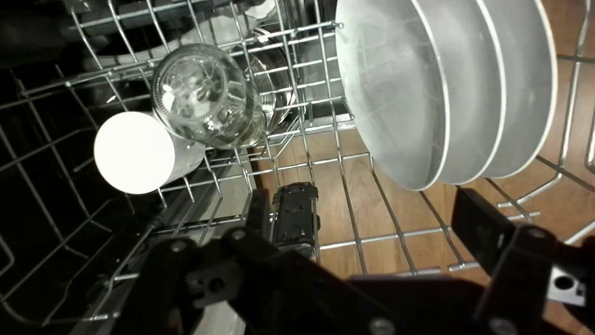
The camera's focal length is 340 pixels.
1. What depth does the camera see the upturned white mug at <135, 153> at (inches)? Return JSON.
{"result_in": 13.2}
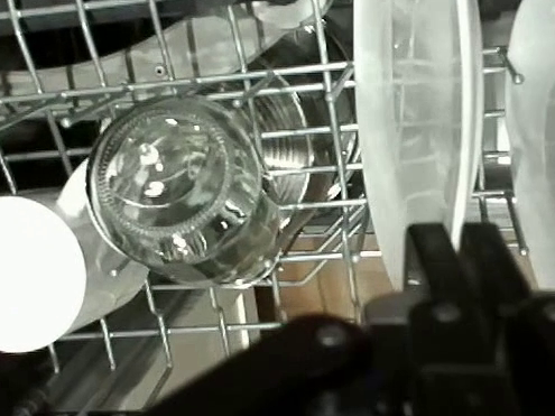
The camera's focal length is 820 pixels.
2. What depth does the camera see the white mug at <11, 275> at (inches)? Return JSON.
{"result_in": 16.9}
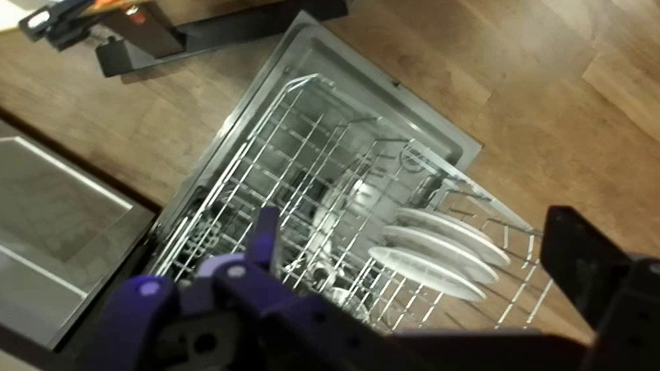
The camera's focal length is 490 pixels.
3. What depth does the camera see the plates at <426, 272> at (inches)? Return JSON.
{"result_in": 30.5}
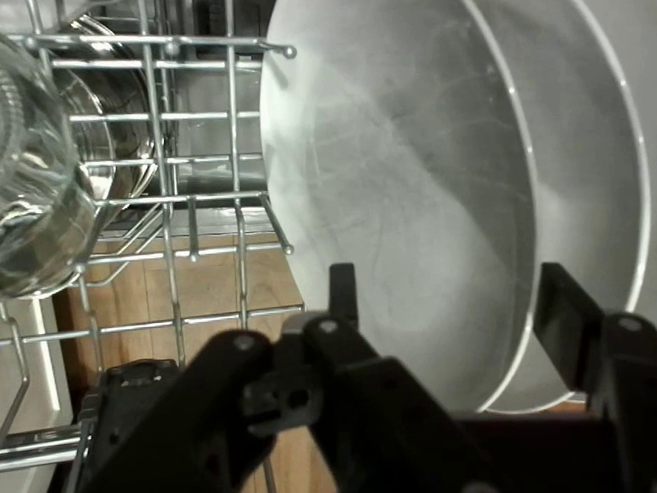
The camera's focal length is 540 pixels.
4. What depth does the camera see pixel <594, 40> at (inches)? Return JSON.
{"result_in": 6.3}
